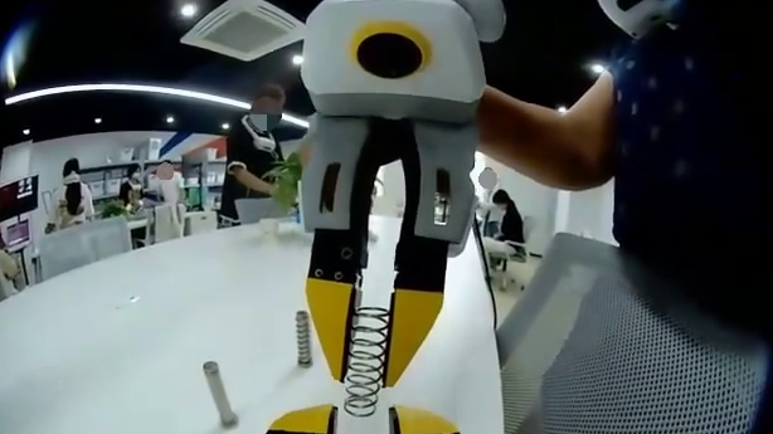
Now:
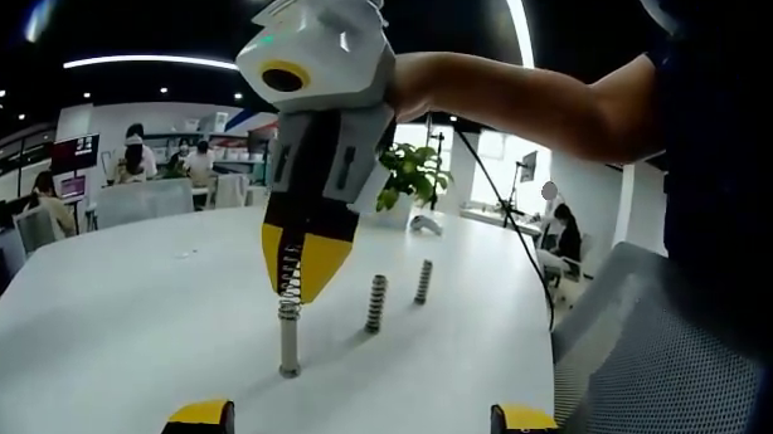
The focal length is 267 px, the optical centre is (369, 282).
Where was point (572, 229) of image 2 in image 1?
[512, 213]
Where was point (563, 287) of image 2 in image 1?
[511, 270]
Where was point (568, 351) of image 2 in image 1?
[515, 350]
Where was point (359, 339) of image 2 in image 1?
[295, 374]
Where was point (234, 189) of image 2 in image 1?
[172, 218]
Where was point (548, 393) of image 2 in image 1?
[496, 399]
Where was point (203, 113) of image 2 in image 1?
[137, 141]
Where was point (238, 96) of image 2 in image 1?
[170, 119]
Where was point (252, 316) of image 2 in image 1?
[190, 367]
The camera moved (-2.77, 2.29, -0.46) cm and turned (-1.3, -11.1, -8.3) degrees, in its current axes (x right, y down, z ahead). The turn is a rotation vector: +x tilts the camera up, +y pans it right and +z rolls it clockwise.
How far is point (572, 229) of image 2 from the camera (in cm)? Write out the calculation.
Match in image 1: (512, 213)
Lens distortion: too large to triangulate
Depth by eye ≈ 284.6 cm
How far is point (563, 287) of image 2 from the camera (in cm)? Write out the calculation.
Match in image 1: (511, 270)
Lens distortion: too large to triangulate
Depth by eye ≈ 323.2 cm
